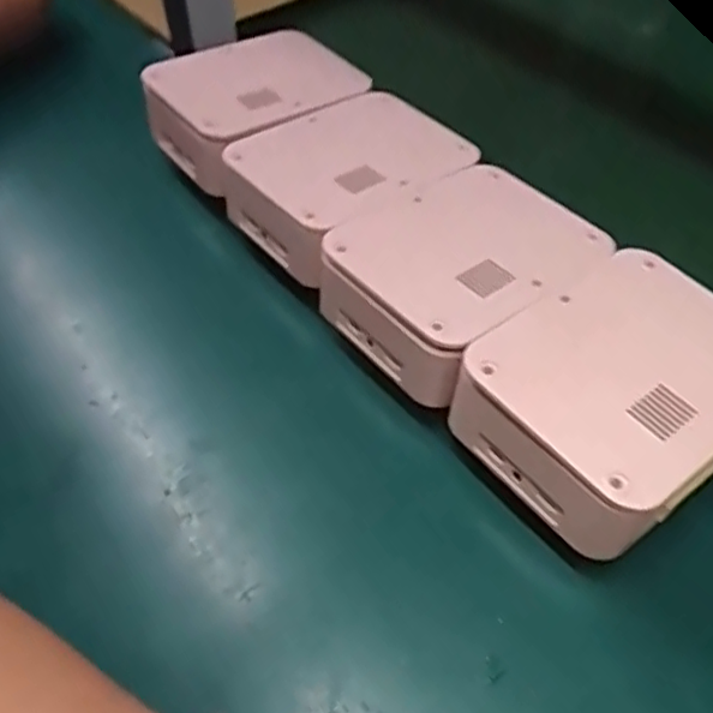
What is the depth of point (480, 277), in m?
0.360
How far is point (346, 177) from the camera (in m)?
0.418
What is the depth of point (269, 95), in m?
0.469
